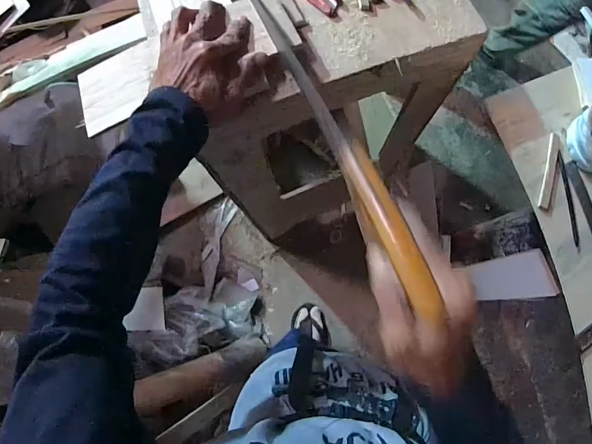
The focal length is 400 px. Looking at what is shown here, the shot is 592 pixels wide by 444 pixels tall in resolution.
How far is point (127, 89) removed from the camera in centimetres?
38.6

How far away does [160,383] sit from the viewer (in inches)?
35.70

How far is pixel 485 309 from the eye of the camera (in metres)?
1.274

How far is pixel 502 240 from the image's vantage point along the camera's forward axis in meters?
0.964

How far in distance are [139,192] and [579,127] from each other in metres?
0.553

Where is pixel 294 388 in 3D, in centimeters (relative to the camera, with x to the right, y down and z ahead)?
(0.1, 20.4, 45.6)

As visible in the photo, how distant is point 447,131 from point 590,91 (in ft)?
3.024

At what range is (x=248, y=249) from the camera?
1.374 metres

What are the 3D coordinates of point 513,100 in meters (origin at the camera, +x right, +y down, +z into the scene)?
(0.316, -0.167, 0.489)

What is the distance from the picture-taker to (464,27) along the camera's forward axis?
41.3 cm

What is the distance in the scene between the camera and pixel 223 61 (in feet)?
1.179

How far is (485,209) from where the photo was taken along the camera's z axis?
141.1cm

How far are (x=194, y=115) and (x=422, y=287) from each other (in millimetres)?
247

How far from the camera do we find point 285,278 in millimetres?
1343

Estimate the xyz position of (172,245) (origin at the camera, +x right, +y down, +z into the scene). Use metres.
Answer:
(-0.453, 0.091, 1.410)

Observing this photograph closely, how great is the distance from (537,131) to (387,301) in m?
0.396
